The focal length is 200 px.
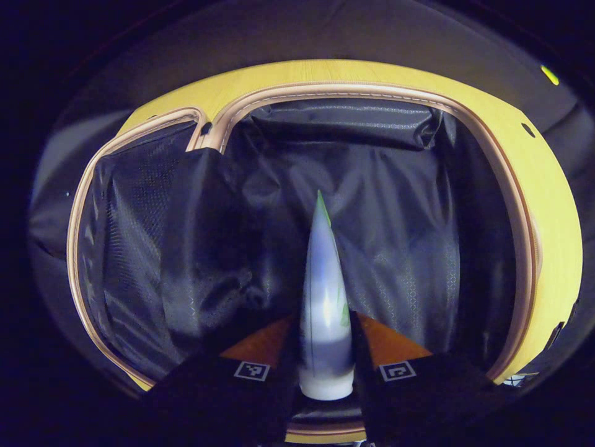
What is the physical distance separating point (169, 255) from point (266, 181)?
0.342 feet

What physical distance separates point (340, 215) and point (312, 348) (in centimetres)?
11.3

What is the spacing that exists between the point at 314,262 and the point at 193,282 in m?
0.07

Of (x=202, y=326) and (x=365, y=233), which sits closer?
(x=202, y=326)

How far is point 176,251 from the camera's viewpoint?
10.3 centimetres

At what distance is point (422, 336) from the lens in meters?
0.12

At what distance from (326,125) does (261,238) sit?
0.392ft

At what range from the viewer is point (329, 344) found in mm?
89

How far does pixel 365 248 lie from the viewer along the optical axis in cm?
15.1

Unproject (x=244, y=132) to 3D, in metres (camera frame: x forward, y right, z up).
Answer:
(0.150, -0.048, 0.087)

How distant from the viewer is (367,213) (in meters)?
0.16

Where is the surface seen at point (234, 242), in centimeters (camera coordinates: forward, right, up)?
(13.7, -4.5, -1.5)

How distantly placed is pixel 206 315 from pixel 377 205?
15.7 centimetres

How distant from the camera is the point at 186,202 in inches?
4.35

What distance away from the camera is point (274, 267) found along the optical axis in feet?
0.50

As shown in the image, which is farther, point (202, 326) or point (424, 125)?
point (424, 125)

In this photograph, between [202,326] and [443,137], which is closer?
[202,326]

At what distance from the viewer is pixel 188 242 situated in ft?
0.34

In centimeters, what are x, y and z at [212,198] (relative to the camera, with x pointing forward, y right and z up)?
(12.3, -5.7, 1.8)

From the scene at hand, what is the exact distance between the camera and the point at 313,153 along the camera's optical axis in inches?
6.77

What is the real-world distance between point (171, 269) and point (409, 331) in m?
0.19
